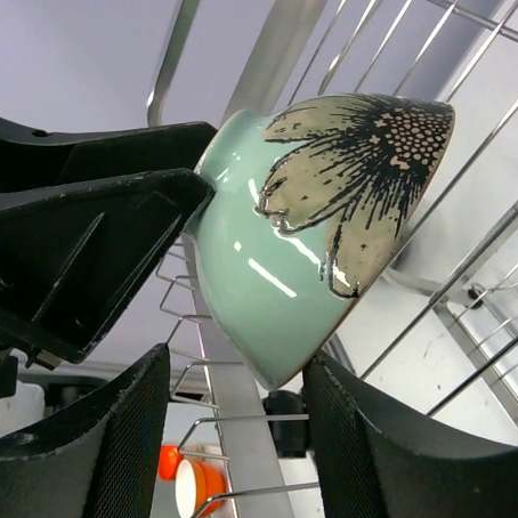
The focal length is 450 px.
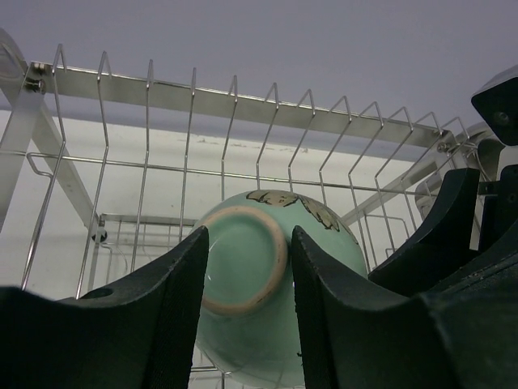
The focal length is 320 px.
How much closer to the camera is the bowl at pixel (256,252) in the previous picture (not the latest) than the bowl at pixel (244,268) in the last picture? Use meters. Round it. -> 0.03
